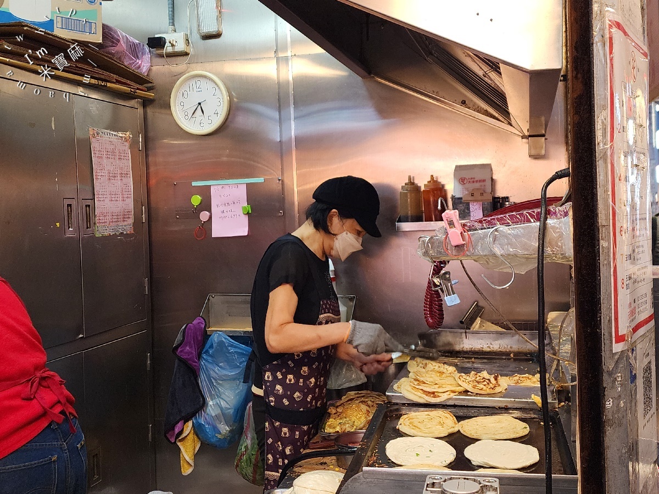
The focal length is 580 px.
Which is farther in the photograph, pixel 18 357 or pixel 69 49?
pixel 69 49

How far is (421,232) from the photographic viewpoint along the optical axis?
346cm

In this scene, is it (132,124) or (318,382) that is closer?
(318,382)

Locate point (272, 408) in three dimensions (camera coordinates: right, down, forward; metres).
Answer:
(-0.25, 0.71, 2.57)

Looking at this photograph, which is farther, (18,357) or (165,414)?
(165,414)

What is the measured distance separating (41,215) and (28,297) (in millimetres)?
424

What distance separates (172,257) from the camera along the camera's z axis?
386cm

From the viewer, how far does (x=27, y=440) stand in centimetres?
211

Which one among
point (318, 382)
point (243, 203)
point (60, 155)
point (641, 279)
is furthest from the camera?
point (243, 203)

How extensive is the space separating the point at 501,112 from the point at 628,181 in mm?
2268

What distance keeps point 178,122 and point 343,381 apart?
77.9 inches

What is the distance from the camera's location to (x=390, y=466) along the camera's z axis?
1.65m

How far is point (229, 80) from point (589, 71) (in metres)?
3.30

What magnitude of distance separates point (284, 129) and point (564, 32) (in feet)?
8.66

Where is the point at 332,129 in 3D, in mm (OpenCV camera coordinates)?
(19, -718, 3568)

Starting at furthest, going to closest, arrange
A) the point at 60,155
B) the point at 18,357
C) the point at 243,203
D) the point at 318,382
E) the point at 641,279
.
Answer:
the point at 243,203 > the point at 60,155 > the point at 318,382 > the point at 18,357 > the point at 641,279

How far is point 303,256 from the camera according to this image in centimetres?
256

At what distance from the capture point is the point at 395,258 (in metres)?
3.51

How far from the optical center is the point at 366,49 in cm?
323

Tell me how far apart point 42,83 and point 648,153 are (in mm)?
3018

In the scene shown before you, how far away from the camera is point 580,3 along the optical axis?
66 centimetres

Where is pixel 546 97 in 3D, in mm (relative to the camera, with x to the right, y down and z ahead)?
(597, -411, 1601)

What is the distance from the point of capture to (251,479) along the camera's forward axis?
299 centimetres
